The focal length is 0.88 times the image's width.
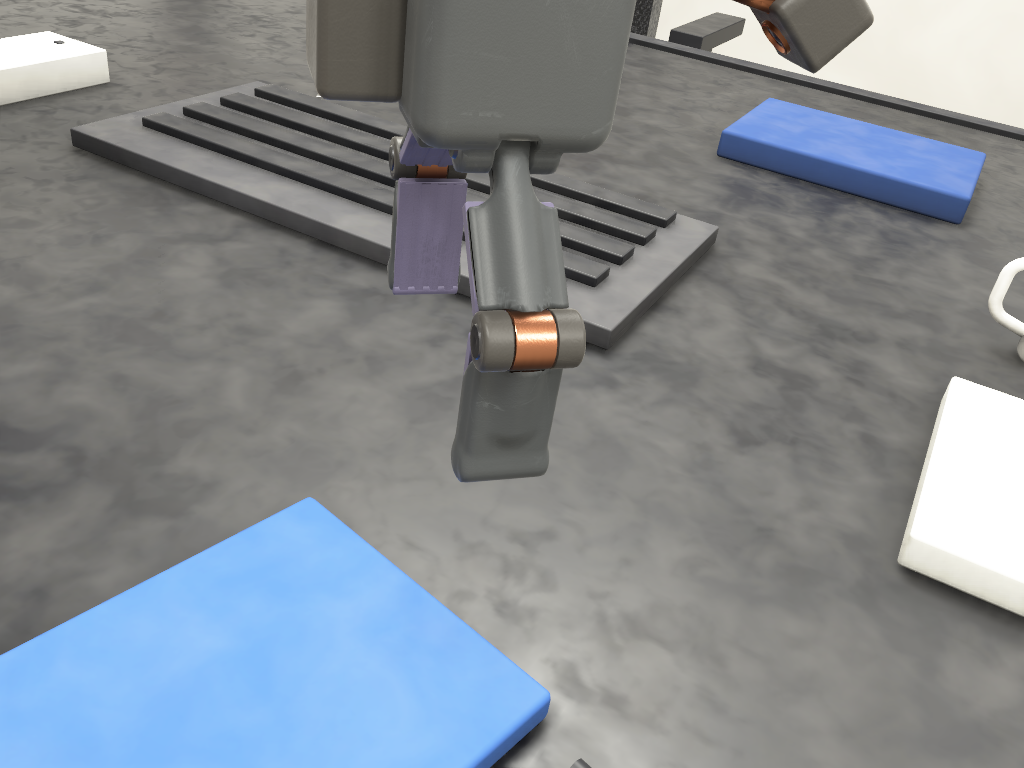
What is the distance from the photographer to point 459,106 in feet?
0.70

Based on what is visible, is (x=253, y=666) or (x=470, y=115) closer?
(x=470, y=115)

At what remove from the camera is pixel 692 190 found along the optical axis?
1.04 metres

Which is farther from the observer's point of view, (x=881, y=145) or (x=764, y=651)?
(x=881, y=145)

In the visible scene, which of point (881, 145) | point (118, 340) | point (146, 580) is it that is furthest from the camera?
point (881, 145)

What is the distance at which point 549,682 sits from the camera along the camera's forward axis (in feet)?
1.45

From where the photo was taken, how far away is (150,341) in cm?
64.4

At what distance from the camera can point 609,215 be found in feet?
2.84

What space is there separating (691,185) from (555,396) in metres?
0.87

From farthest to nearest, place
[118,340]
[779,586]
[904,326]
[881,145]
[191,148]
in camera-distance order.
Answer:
[881,145] → [191,148] → [904,326] → [118,340] → [779,586]

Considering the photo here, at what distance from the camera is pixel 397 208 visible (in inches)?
12.47

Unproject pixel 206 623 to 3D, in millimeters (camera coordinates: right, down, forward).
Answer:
(-142, 111, 422)

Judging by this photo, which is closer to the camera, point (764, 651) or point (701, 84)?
point (764, 651)

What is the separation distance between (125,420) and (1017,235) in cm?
97.6

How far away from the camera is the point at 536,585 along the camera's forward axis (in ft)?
1.62

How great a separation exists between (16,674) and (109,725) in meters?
0.05

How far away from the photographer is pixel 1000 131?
141.7 centimetres

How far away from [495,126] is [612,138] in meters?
0.99

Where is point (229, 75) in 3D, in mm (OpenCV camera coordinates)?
(-368, -402, 1183)

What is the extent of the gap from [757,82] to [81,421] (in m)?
1.28

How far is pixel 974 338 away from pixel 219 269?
0.66 metres

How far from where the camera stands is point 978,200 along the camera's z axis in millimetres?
1139

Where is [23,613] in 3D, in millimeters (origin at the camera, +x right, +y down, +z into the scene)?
(-235, 110, 436)
